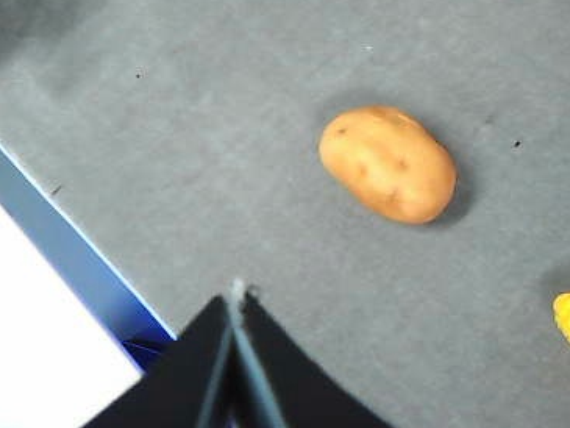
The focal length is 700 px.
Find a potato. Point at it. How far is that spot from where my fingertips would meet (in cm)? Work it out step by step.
Where the fingertips would meet: pixel (235, 311), depth ≈ 13.4 cm
Potato: pixel (377, 150), depth ≈ 43.1 cm
Forward = object depth − fingertip depth = 43.1 − 13.4 = 29.7 cm
Right of the fingertips ≈ 8.7 cm
Down from the fingertips ≈ -4.1 cm
Total distance = √(forward² + right² + down²) = √(29.7² + 8.7² + (-4.1)²) = 31.2 cm
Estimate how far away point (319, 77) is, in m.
0.521
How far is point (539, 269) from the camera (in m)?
0.439
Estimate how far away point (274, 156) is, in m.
0.502
